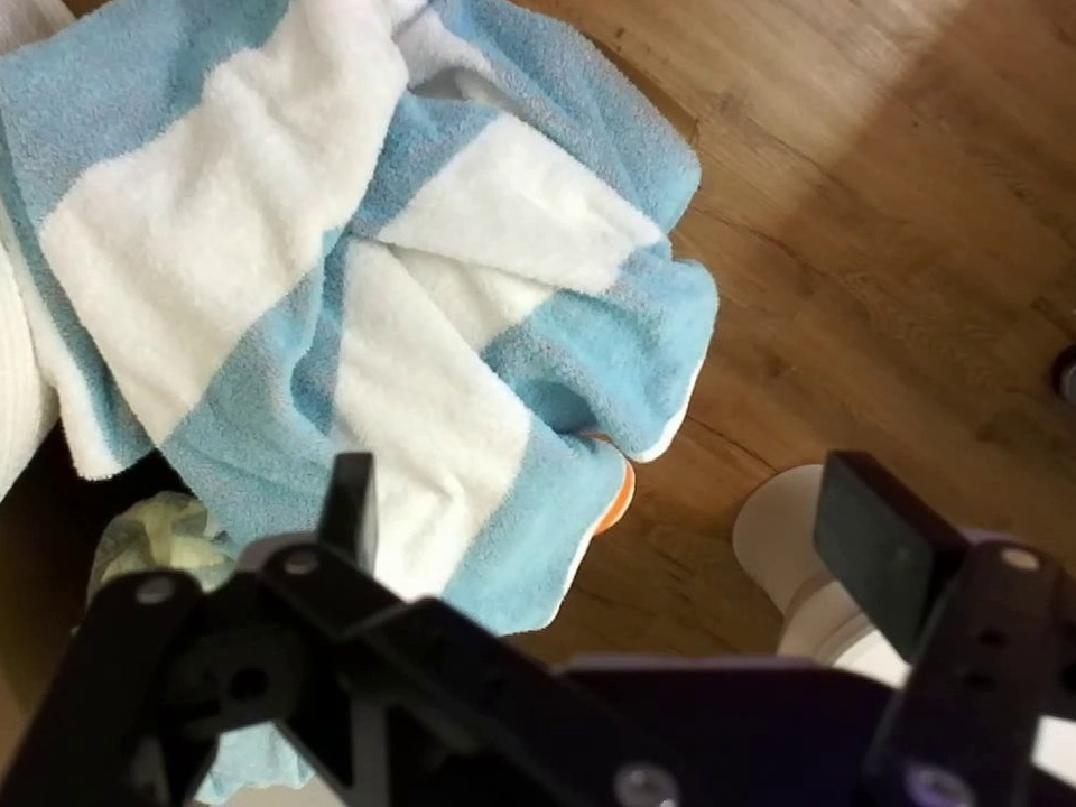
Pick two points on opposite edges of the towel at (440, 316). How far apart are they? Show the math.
Real span ≈ 35.5 cm
Edges: (30, 316), (713, 316)
Apparent span = 713 - 30 = 683 px
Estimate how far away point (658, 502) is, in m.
1.317
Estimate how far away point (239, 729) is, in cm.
11.6
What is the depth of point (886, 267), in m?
1.179
